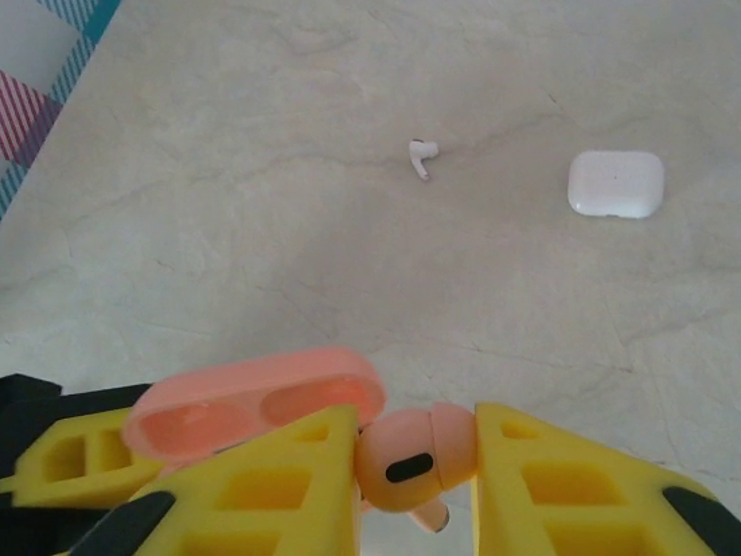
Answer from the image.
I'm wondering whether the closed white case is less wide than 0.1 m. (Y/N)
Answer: Y
